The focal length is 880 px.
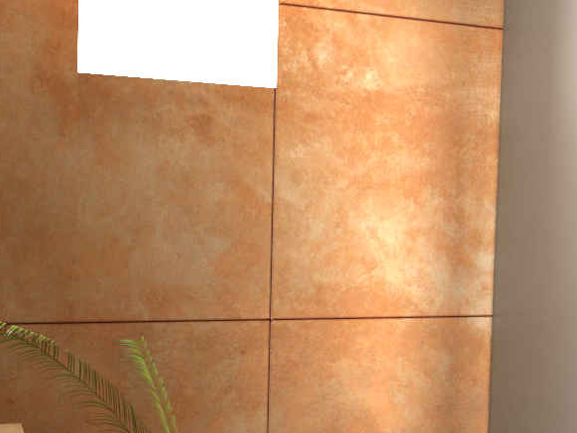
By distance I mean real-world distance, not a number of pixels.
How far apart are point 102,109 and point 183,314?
0.65 meters

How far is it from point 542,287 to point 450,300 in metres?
0.33

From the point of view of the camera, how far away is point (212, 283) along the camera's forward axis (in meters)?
2.66

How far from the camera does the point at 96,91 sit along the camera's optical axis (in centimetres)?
254

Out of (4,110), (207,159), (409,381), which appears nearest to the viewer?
(4,110)

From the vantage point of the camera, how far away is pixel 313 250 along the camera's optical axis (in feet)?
9.11

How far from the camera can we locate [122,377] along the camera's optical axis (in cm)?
256

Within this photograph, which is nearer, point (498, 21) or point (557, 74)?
point (557, 74)

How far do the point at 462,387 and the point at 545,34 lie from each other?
1182 millimetres

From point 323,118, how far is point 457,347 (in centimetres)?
90

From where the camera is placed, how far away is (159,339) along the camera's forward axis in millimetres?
2602

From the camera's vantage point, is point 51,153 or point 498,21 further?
point 498,21

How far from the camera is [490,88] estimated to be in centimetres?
300

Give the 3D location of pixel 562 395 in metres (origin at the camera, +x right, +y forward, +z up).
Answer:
(0.83, 2.64, -0.54)

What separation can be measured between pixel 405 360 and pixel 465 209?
0.55 metres

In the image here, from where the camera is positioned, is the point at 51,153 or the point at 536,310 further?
the point at 536,310

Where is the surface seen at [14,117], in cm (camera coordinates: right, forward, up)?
(-76, 246, 27)

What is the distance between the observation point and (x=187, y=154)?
264 cm

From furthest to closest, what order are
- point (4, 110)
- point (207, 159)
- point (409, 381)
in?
1. point (409, 381)
2. point (207, 159)
3. point (4, 110)

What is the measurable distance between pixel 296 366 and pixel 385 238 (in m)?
0.51

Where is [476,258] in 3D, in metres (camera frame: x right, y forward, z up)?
(0.64, 2.99, -0.14)

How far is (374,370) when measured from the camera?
2852 mm

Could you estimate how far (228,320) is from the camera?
2.68 m
